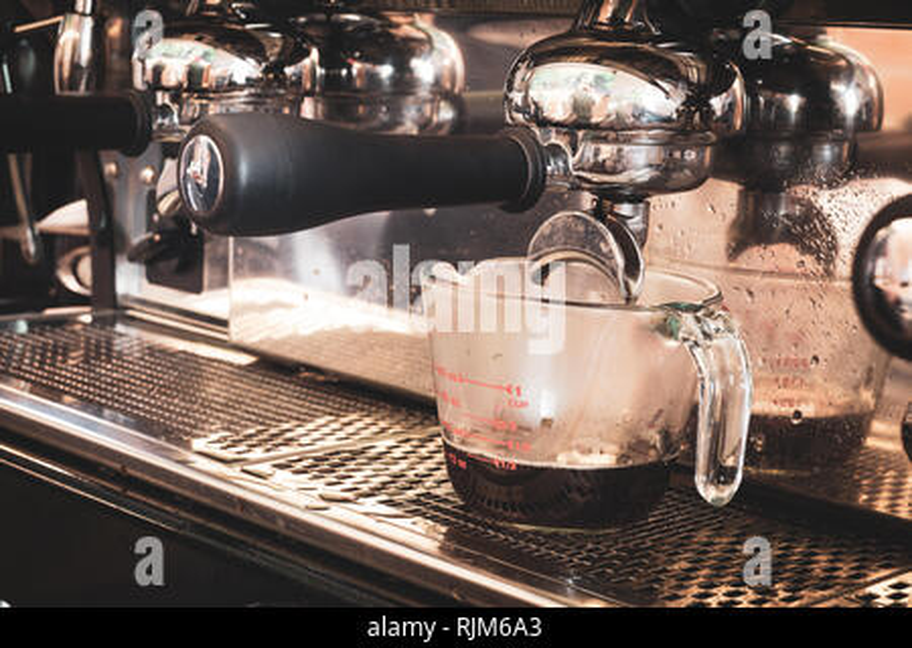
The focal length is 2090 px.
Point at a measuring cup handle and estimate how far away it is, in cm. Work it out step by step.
Location: (720, 403)
Endpoints: (716, 312), (722, 505)
Span in the image = sqrt((722 - 716)^2 + (505 - 312)^2) = 193 px
Real span ≈ 6.5 cm
Depth = focal length * real span / span in the image = 2090 * 6.5 / 193 = 70.4 cm
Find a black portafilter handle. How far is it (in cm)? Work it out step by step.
Location: (341, 171)
Endpoints: (179, 175), (544, 171)
Span in the image = sqrt((544 - 179)^2 + (175 - 171)^2) = 365 px
Real span ≈ 11.4 cm
Depth = focal length * real span / span in the image = 2090 * 11.4 / 365 = 65.3 cm
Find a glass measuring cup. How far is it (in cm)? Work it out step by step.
Location: (580, 389)
Endpoints: (434, 369), (746, 414)
Span in the image = sqrt((746 - 434)^2 + (414 - 369)^2) = 315 px
Real span ≈ 11.2 cm
Depth = focal length * real span / span in the image = 2090 * 11.2 / 315 = 74.3 cm
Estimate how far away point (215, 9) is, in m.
0.92
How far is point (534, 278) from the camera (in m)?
0.78
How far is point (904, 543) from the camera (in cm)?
77.7
